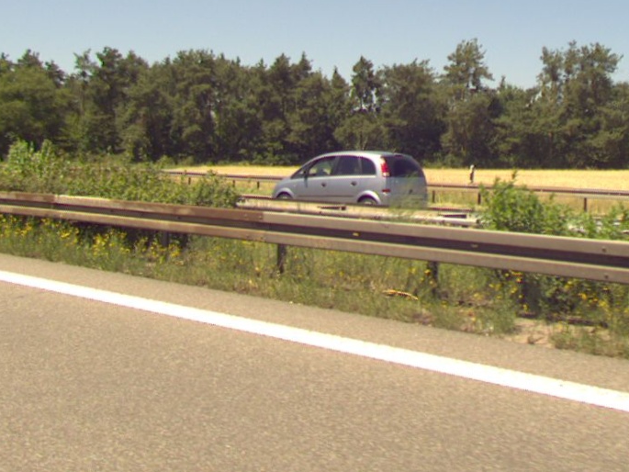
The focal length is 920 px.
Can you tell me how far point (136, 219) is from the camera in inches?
424

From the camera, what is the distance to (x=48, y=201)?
1201cm

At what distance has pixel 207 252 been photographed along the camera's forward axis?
12.0 metres

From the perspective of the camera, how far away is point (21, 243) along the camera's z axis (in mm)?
11646

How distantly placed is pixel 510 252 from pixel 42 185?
25.3 ft

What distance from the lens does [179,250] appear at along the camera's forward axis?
12.7 metres

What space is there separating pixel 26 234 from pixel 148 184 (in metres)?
1.77

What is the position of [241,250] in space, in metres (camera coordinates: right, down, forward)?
(-0.87, 0.15, 11.15)

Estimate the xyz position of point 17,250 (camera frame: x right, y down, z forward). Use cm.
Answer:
(-365, 15, 1164)

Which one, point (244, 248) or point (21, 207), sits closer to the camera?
point (244, 248)

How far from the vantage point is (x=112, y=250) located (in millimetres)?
11644

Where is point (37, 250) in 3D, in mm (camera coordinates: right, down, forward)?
(-3420, 145, 11670)

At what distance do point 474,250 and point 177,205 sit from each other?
3.90m

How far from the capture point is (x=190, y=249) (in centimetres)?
1307

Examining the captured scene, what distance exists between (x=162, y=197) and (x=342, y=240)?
3363 mm

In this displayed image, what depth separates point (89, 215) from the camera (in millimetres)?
11463

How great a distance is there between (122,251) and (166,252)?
76 centimetres

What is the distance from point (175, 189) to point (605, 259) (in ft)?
21.5

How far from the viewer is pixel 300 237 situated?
29.0 ft
